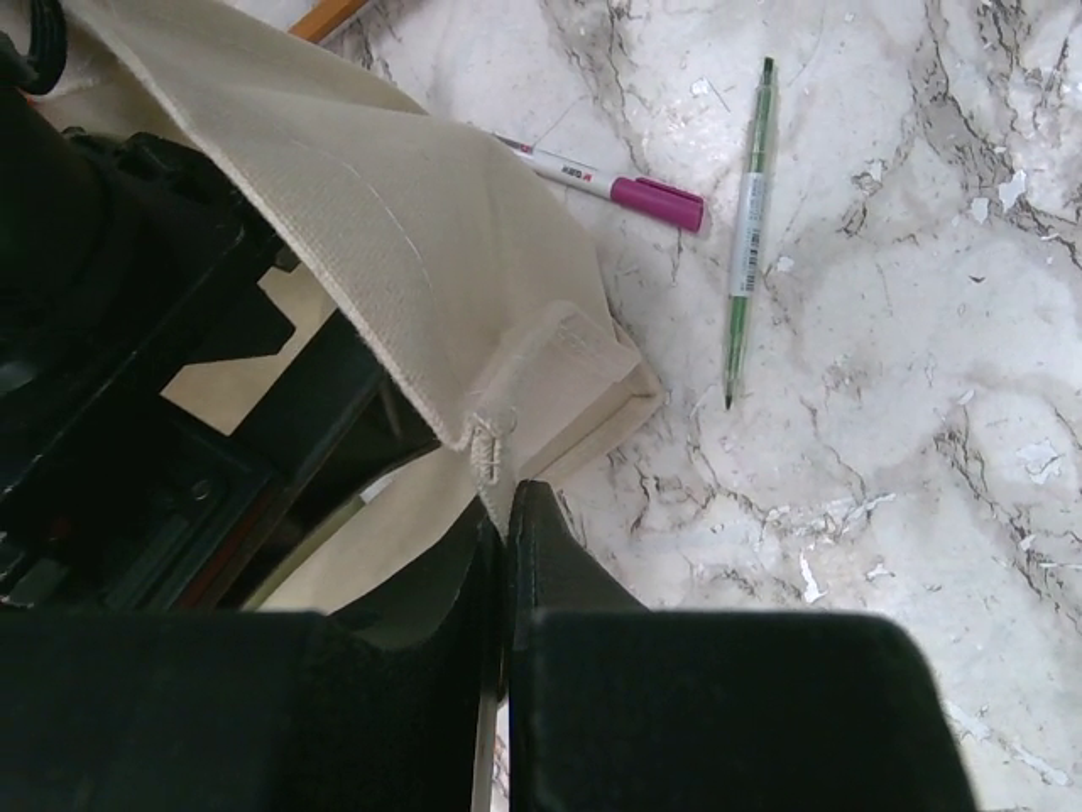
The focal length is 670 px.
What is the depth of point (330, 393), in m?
0.138
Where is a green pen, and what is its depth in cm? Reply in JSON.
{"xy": [753, 186], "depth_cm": 26.0}
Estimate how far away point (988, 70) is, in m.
0.230
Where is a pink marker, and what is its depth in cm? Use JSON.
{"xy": [678, 207], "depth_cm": 27.5}
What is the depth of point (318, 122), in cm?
14.2
